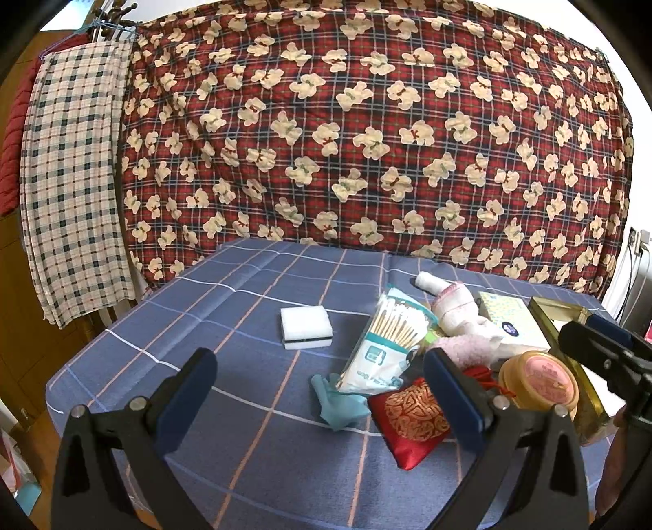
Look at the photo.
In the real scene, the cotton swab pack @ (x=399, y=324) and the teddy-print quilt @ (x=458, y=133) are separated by 45.6 centimetres, point to point.
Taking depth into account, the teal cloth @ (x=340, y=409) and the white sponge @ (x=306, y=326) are 11.6 centimetres apart.
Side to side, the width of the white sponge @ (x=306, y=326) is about 5.6 centimetres.
